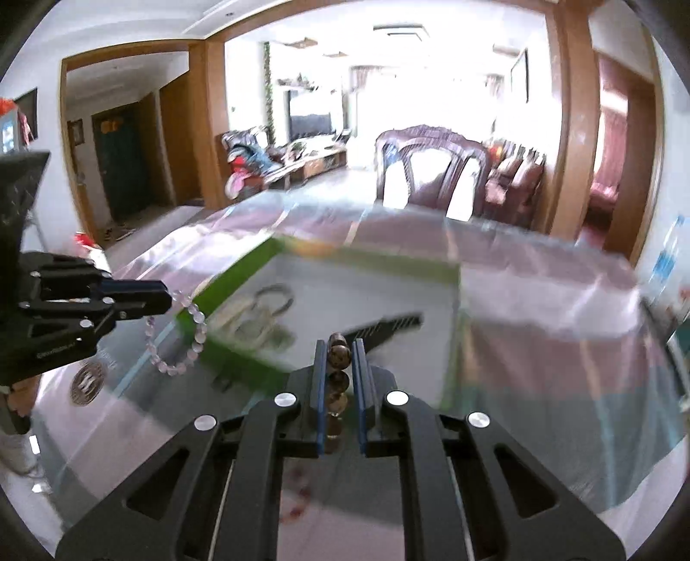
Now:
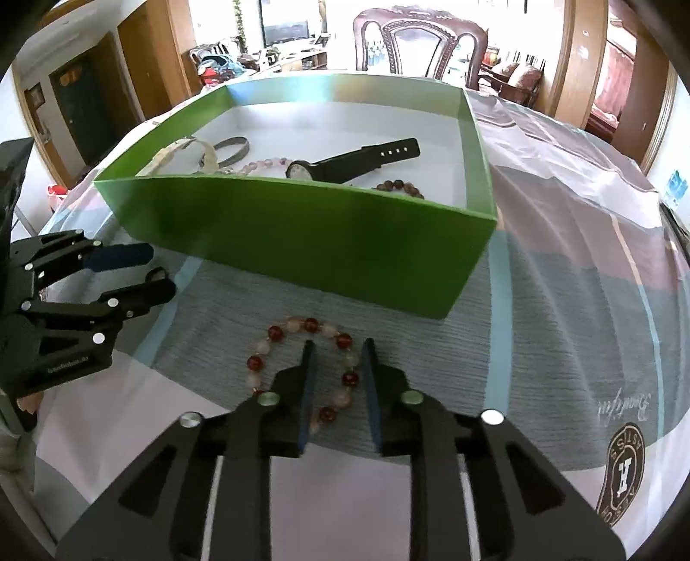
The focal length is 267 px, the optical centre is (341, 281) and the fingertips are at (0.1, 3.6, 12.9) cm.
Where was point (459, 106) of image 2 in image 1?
[454, 280]
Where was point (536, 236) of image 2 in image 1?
[504, 381]
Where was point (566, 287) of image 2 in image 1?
[520, 418]
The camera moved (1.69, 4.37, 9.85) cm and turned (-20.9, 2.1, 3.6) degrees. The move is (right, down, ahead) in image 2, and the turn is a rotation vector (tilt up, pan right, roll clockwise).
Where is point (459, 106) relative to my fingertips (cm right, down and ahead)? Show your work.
Same point in image 1: (454, 280)
Lens distortion: too large to triangulate
Depth by eye ≈ 19.0 cm
Right of the camera ≈ 11.0 cm
Down from the camera ≈ -16.2 cm
Offset = (right, down, depth) - fingertips = (11.0, -16.2, 19.0) - (0.1, 3.6, 12.9) = (10.9, -19.8, 6.1) cm
If I closed now, would that point be between the fingertips? no
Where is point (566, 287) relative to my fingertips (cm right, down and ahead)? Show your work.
Same point in image 1: (520, 418)
Lens distortion: large, but it has little effect on this depth
Without the rotation = (520, 418) rotated by (20.9, -2.1, -3.6) degrees = (494, 299)
Parallax in x = 494 - 566 = -72 px
Pixels from centre = 494 - 341 = 153 px
Depth = (focal length × move right - pixels from centre × move ahead) / parallax = (267 × 1.69 - 153 × 9.85) / (-72) = (451.23 - 1507.05) / (-72) = -1055.82 / (-72) = 14.7 cm
Right of the camera ≈ 17.0 cm
Down from the camera ≈ 0.5 cm
Offset = (right, down, depth) - fingertips = (17.0, 0.5, 14.7) - (0.1, 3.6, 12.9) = (16.9, -3.1, 1.8) cm
If I closed now, would that point be between the fingertips? no
